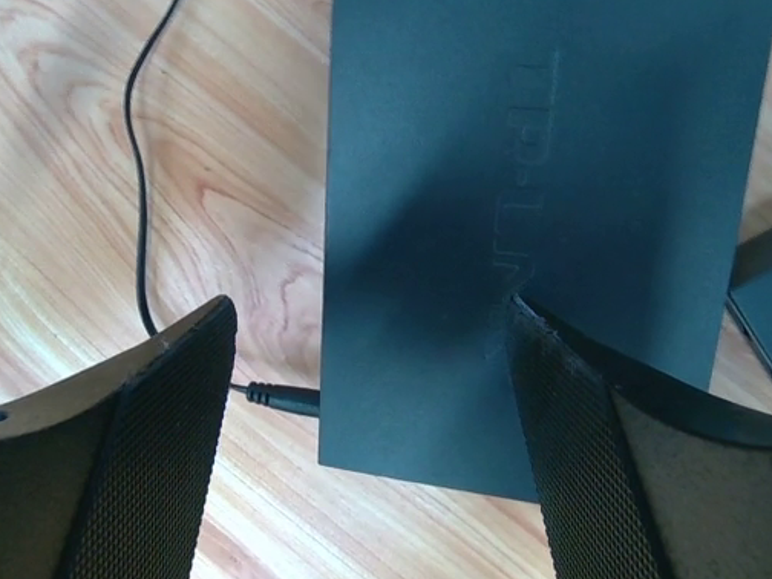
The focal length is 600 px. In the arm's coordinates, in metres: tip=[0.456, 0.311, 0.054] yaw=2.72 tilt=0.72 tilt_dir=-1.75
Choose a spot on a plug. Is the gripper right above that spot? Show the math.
Plug: pixel (278, 397)
Where the gripper would land: (377, 306)
Error right in the image ~ -0.034 m
Error up in the image ~ -0.034 m
Image right, in the arm's axes = (cos(yaw), sin(yaw)) = (cos(2.72), sin(2.72)) = (-0.912, 0.409)
Image up, in the arm's axes = (-sin(yaw), cos(yaw)) = (-0.409, -0.912)
Move = error right * image right + error up * image up = -0.034 * (-0.912, 0.409) + (-0.034) * (-0.409, -0.912) = (0.045, 0.017) m
New position = tip + move = (0.456, 0.311) + (0.045, 0.017) = (0.501, 0.328) m
Length of the move = sqrt(0.045**2 + 0.017**2) = 0.048 m
Lined up (within 0.02 m)? 0.048 >= 0.02, so no
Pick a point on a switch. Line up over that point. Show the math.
Switch: pixel (550, 98)
Where the gripper would land: (377, 306)
Error right in the image ~ 0.041 m
Error up in the image ~ 0.052 m
Image right, in the arm's axes = (cos(yaw), sin(yaw)) = (cos(2.72), sin(2.72)) = (-0.912, 0.409)
Image up, in the arm's axes = (-sin(yaw), cos(yaw)) = (-0.409, -0.912)
Move = error right * image right + error up * image up = 0.041 * (-0.912, 0.409) + 0.052 * (-0.409, -0.912) = (-0.059, -0.031) m
New position = tip + move = (0.456, 0.311) + (-0.059, -0.031) = (0.397, 0.280) m
Length of the move = sqrt((-0.059)**2 + (-0.031)**2) = 0.067 m
Lined up already (within 0.02 m)? 0.067 >= 0.02, so no
